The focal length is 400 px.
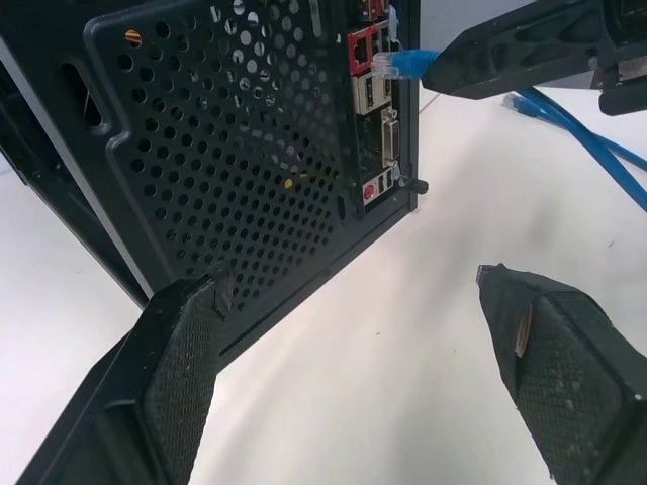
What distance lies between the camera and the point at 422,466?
0.522 ft

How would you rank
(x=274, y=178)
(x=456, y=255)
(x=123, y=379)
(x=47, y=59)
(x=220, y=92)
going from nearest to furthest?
(x=123, y=379) → (x=47, y=59) → (x=220, y=92) → (x=274, y=178) → (x=456, y=255)

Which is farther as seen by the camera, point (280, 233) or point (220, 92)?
point (280, 233)

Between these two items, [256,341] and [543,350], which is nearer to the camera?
[543,350]

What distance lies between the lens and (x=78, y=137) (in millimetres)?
122

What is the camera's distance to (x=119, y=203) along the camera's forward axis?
0.14 metres

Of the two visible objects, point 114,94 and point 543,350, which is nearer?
point 543,350

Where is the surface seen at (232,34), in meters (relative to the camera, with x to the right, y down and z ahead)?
(-0.034, -0.078, 0.146)

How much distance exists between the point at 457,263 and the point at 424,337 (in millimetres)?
62

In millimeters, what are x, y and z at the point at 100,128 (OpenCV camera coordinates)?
(-72, -37, 126)

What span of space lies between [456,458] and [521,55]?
0.16 m

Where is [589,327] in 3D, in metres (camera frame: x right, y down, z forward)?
(0.044, 0.014, 0.065)

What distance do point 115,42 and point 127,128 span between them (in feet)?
0.09

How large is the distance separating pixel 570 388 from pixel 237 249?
149mm

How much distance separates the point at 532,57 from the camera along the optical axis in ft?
0.45

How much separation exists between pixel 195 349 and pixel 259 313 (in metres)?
0.14

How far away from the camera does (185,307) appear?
76mm

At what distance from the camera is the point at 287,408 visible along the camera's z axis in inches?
7.34

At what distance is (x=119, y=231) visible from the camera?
0.14m

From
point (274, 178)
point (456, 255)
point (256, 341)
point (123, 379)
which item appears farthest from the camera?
point (456, 255)

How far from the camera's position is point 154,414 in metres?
0.06

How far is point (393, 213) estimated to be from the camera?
27.5 cm

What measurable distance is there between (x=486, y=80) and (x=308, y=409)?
6.32 inches
